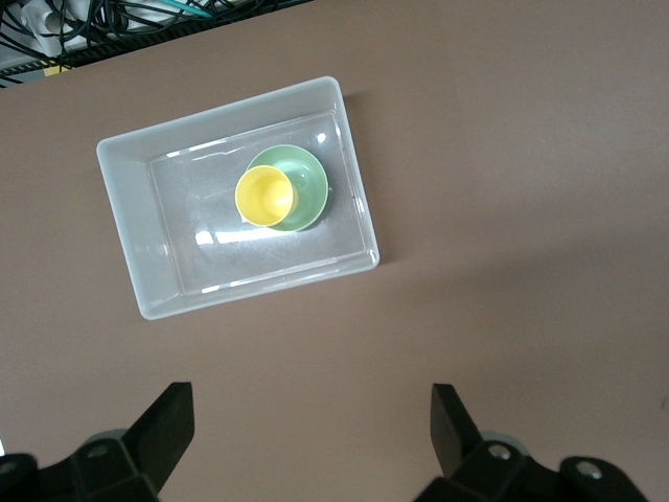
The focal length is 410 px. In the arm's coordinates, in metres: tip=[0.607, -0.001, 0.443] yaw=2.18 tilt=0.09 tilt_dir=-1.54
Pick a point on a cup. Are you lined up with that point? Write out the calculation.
Cup: at (266, 196)
Going straight down, the gripper lands at: (354, 285)
Error right in the picture ≈ -0.117 m
Error up in the picture ≈ 0.131 m
Picture right, in the arm's axes = (cos(yaw), sin(yaw)) = (cos(2.18), sin(2.18)) = (-0.572, 0.820)
Picture up, in the arm's axes = (-sin(yaw), cos(yaw)) = (-0.820, -0.572)
Move = error right × picture right + error up × picture up = -0.117 × (-0.572, 0.820) + 0.131 × (-0.820, -0.572) = (-0.040, -0.171) m
Target = tip + move = (0.607, -0.001) + (-0.040, -0.171) = (0.567, -0.172) m
Distance to move = √((-0.040)² + (-0.171)²) = 0.176 m
Lined up (within 0.02 m)? 0.176 ≥ 0.02, so no
